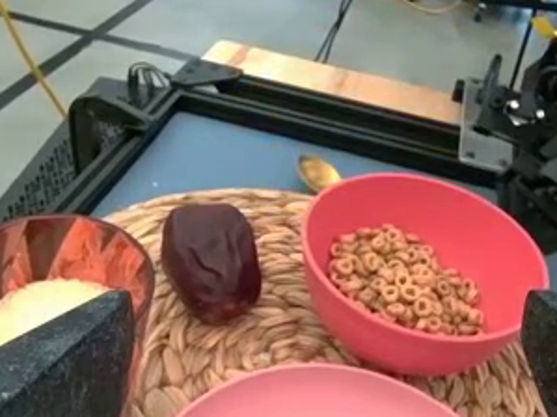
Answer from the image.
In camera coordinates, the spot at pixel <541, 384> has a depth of 10.1 cm.
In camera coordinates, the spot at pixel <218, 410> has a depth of 31.8 cm.
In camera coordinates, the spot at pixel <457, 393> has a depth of 37.0 cm.
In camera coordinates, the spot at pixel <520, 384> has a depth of 38.2 cm.
